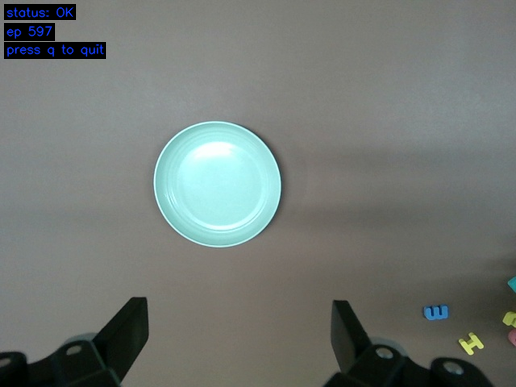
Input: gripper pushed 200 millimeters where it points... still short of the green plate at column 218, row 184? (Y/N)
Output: Y.
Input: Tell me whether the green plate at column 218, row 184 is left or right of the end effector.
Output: Left.
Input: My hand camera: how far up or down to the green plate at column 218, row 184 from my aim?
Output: 52 millimeters up.
